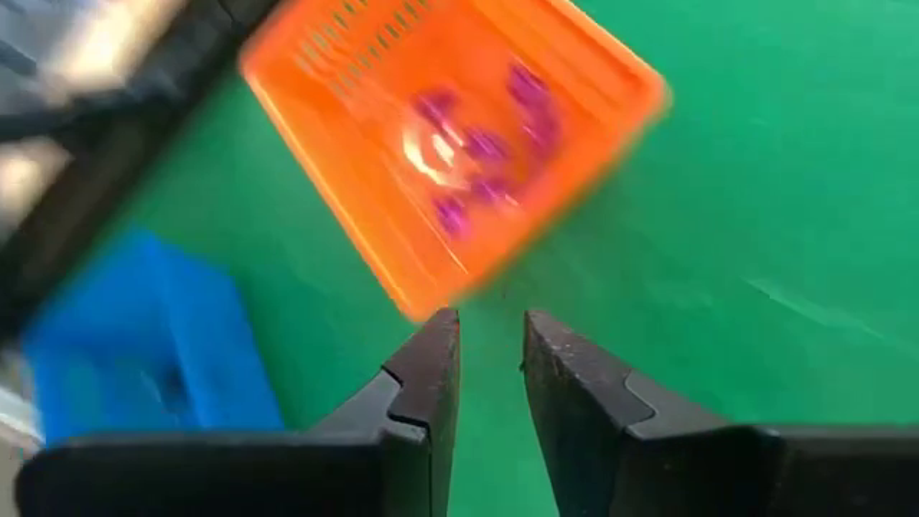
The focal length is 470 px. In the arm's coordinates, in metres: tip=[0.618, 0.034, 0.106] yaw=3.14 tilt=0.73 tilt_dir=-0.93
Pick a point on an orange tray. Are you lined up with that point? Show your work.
Orange tray: pixel (359, 216)
Spot straight below the gripper: (592, 346)
Error right in the image: about -0.074 m
Error up in the image: about 0.050 m
Image right, in the arm's axes = (cos(yaw), sin(yaw)) = (cos(3.14), sin(3.14)) = (-1.000, 0.002)
Image up, in the arm's axes = (-sin(yaw), cos(yaw)) = (-0.002, -1.000)
Move = error right * image right + error up * image up = -0.074 * (-1.000, 0.002) + 0.050 * (-0.002, -1.000) = (0.074, -0.050) m
Target = tip + move = (0.618, 0.034) + (0.074, -0.050) = (0.692, -0.016) m
Distance to move = sqrt(0.074^2 + (-0.050)^2) = 0.089 m
Lined up (within 0.02 m)? 0.089 >= 0.02, so no
